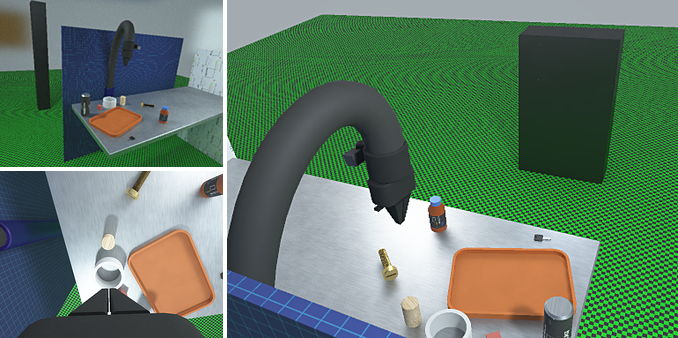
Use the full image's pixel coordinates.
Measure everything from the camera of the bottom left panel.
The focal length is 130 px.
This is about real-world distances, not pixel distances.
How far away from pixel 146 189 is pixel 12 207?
479 millimetres

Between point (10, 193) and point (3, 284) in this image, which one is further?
point (10, 193)

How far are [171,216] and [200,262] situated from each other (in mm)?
170

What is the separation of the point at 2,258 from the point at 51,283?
283mm

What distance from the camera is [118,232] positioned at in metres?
0.39

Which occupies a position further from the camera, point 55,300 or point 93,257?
point 55,300

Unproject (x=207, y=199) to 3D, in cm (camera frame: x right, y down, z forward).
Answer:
(27.2, -15.5, 36.9)

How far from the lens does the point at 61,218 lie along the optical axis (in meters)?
0.38

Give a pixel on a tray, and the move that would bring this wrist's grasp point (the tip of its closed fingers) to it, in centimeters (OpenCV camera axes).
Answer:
(172,274), offset (20.0, 2.9, 29.6)

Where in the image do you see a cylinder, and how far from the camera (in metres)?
(108, 242), 0.339 metres

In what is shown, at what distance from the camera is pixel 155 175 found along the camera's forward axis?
0.35 metres

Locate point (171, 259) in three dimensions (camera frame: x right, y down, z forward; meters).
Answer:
(0.187, 0.015, 0.409)

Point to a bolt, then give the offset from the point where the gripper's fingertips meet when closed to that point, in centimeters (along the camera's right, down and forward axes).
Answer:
[137, 185], offset (6.9, -21.3, 20.8)

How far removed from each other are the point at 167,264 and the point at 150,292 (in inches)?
4.31

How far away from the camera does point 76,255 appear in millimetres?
410

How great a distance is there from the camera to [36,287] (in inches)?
21.00

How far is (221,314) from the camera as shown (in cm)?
123.3

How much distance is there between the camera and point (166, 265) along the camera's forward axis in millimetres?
414

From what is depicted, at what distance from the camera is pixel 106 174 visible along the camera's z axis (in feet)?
1.16
